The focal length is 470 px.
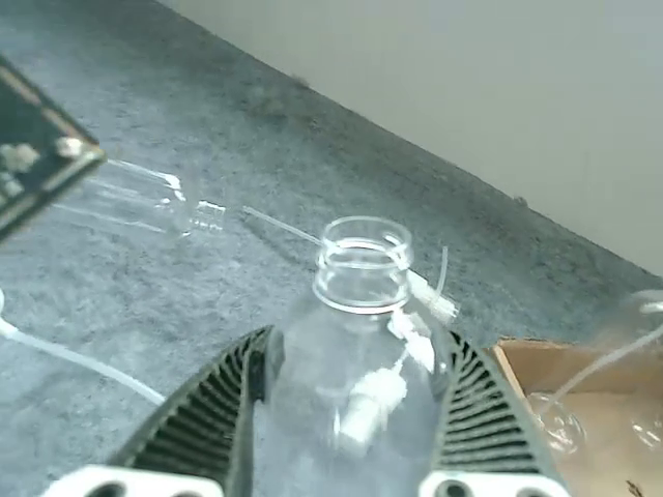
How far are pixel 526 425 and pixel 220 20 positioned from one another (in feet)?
1.663

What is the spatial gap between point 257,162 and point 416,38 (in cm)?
18.4

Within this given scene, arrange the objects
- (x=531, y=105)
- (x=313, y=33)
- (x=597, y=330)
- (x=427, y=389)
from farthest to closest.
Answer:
(x=313, y=33) → (x=531, y=105) → (x=597, y=330) → (x=427, y=389)

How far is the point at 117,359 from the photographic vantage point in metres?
0.204

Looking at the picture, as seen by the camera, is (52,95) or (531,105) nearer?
(52,95)

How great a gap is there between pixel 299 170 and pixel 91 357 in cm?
20.5

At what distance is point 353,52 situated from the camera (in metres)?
0.438

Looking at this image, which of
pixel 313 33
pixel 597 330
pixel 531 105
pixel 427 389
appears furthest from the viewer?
pixel 313 33

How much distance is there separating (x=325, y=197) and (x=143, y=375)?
0.184 metres

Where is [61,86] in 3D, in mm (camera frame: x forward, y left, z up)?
(339, 204, 118)

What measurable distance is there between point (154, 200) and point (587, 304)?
30.8cm

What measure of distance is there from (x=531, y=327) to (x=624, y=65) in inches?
8.33

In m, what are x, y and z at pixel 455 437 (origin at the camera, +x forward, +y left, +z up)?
(0.087, -0.021, -0.035)

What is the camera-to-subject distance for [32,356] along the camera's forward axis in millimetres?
194

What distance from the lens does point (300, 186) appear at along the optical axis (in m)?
0.344

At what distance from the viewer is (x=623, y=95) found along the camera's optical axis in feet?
1.180

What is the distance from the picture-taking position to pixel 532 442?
0.083 metres

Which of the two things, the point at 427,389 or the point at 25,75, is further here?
the point at 25,75

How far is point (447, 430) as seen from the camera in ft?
0.293

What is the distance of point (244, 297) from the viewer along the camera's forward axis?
0.251m

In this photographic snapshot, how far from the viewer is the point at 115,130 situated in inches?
12.66

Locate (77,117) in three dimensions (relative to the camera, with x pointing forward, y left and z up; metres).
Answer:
(0.319, 0.181, 0.090)

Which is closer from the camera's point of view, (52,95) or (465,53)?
(52,95)
